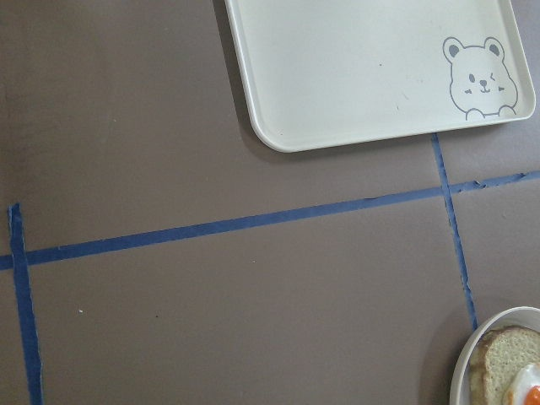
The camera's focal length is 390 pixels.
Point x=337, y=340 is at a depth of 0.353 meters.
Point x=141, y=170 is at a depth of 0.310 meters.
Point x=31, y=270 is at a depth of 0.274 meters.
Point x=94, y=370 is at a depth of 0.279 meters.
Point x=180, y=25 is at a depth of 0.338 meters.
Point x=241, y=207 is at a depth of 0.337 meters.
